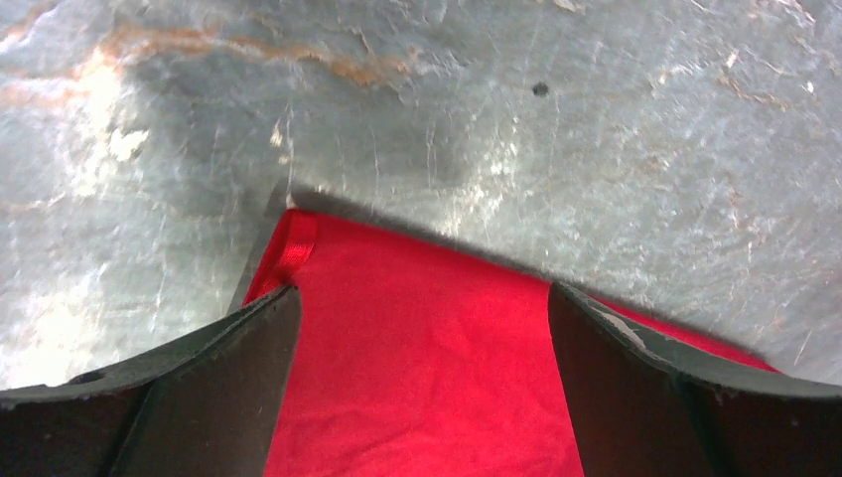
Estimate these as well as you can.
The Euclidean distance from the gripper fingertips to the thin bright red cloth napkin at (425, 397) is 3.9 in.
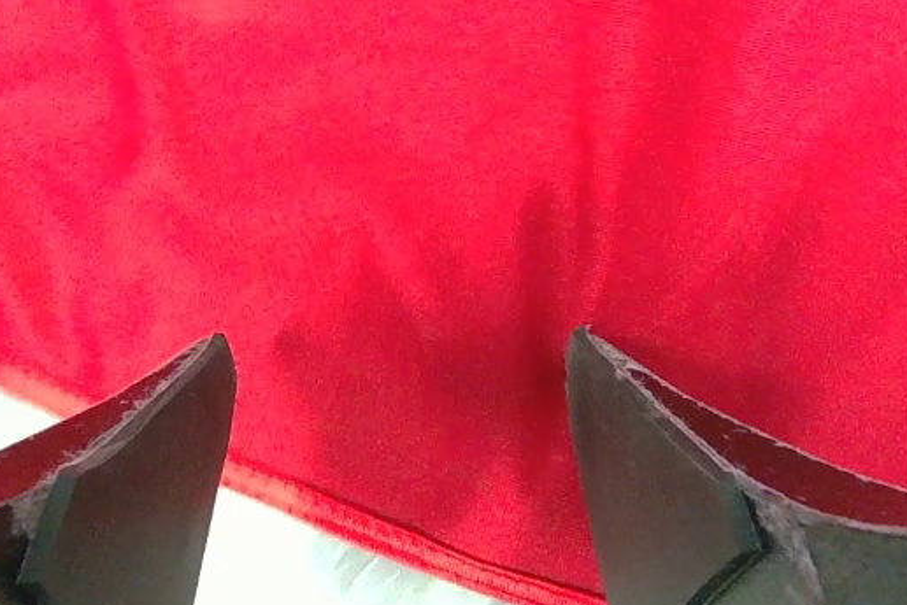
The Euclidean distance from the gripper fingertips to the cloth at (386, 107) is 2.0 in.
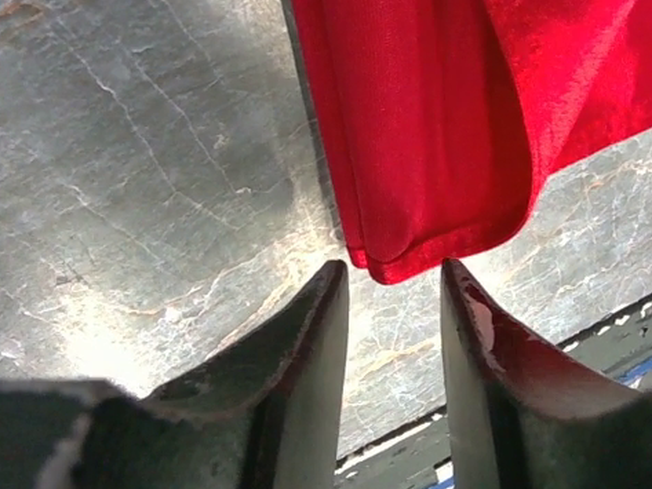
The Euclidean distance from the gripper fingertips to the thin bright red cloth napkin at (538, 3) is 2.9 in.
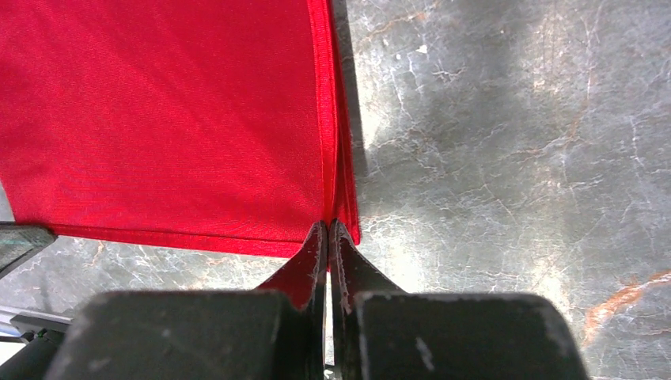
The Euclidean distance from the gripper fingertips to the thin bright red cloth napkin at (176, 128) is 3.8 in.
